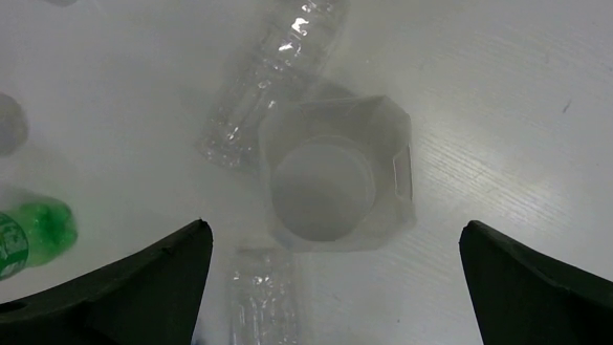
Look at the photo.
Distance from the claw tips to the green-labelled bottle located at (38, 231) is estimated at 35 centimeters.
